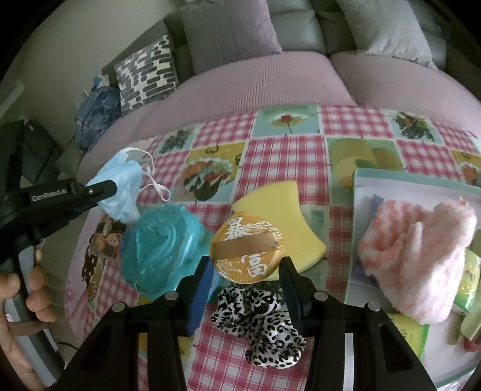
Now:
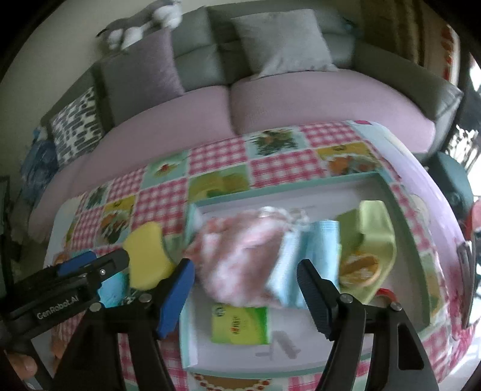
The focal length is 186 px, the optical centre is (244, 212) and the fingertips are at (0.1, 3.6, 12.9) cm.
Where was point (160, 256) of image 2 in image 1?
[309, 232]
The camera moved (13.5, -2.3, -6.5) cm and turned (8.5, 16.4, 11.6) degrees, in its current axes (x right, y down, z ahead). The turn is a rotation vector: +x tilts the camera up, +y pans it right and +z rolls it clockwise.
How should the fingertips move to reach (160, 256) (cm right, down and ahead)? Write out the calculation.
In image 1: (309, 232)
Lens distortion: too large to triangulate
Depth ≈ 23.7 cm
Right of the camera ≈ -11.7 cm
Down from the camera ≈ 6.2 cm
Offset = (right, down, depth) - fingertips = (-11.7, 6.2, 23.7) - (0.1, 3.6, 12.9) = (-11.8, 2.6, 10.8) cm
Between the fingers? no
